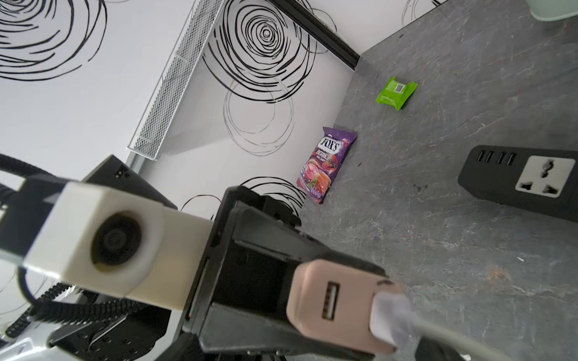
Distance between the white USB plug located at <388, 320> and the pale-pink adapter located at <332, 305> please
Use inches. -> Looks like 0.8 inches.
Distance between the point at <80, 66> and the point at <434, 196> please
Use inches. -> Looks like 27.7 inches.
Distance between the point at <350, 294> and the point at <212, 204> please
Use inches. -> Looks like 24.5 inches.
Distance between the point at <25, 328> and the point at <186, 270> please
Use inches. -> Looks like 8.3 inches.
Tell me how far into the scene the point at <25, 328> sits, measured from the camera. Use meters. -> Depth: 0.244 meters.
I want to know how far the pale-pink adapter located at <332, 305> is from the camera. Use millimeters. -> The pale-pink adapter located at <332, 305> sits about 92 millimeters away.
